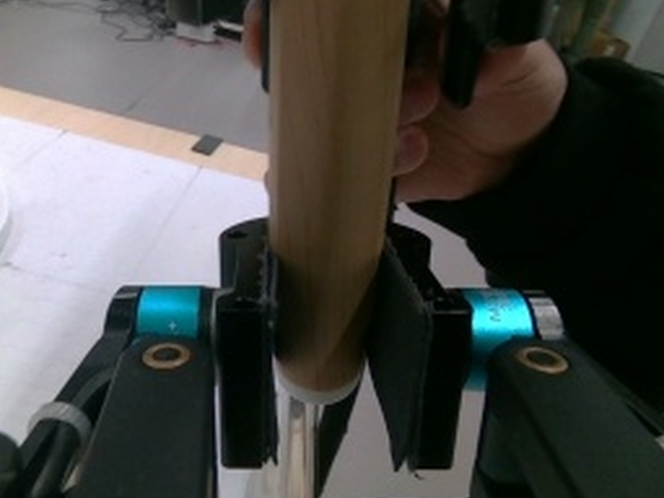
| distance from camera to pixel (579, 216) | 23.2 cm |
| pixel (130, 201) camera range | 41.7 cm |
| estimated depth of pixel (379, 58) | 7.9 cm |
